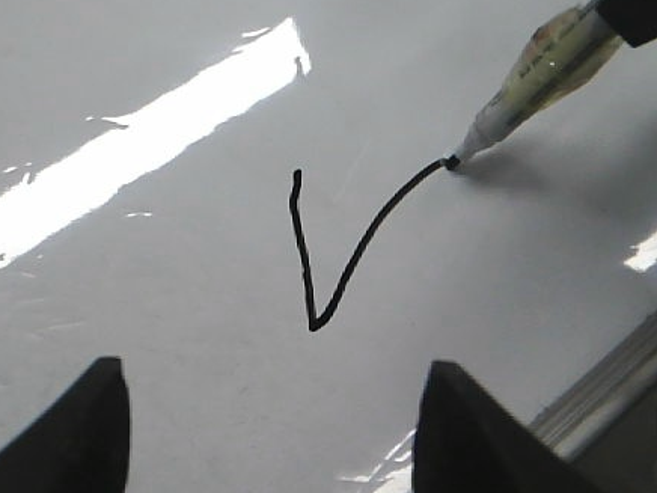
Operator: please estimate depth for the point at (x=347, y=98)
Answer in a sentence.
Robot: It's roughly 326 millimetres from the lens.
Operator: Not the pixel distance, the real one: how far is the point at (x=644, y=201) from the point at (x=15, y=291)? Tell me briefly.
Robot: About 268 millimetres, straight-line.
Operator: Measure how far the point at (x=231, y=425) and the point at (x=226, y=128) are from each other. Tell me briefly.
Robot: About 120 millimetres.
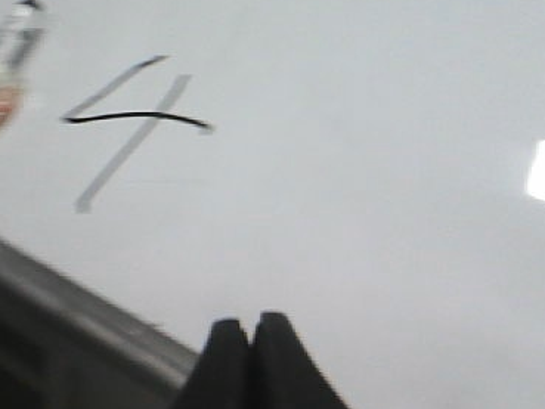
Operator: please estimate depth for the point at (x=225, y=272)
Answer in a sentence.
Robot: It's roughly 351 millimetres from the lens.
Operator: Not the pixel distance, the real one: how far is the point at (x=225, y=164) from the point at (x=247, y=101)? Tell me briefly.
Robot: About 38 millimetres, straight-line.
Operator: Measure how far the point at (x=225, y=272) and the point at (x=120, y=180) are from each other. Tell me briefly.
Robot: About 87 millimetres.
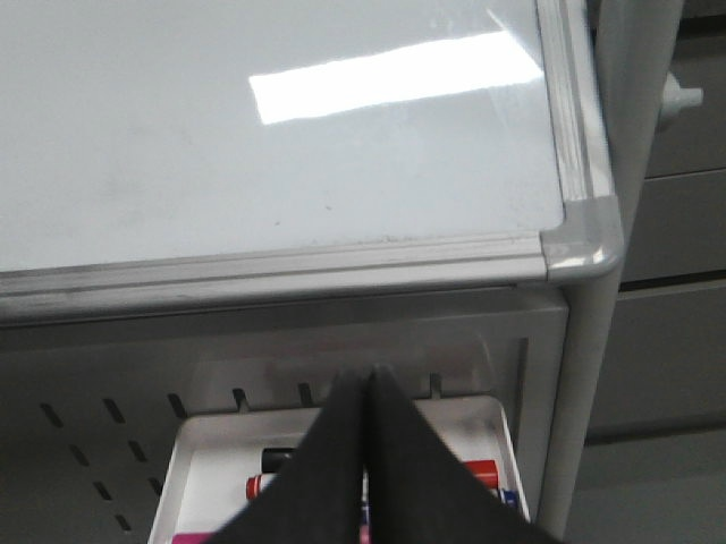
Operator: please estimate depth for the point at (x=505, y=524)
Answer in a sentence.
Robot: It's roughly 64 millimetres from the lens.
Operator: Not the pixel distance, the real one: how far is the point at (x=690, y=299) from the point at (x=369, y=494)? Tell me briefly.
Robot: About 975 millimetres, straight-line.
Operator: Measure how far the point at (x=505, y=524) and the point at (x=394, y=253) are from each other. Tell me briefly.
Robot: About 174 millimetres.
